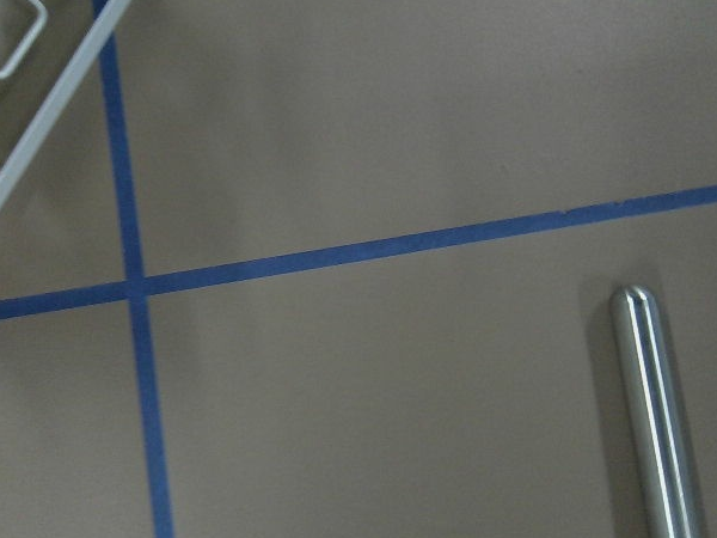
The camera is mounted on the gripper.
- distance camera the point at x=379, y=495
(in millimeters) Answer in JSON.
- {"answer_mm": 290}
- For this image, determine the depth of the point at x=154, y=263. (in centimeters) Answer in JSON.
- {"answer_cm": 29.4}
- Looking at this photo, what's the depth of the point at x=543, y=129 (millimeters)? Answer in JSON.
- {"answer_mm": 312}
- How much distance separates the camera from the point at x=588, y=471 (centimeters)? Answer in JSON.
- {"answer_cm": 29.7}
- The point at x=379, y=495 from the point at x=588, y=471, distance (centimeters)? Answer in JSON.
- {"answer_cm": 11.4}
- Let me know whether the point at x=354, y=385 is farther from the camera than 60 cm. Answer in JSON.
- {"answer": false}
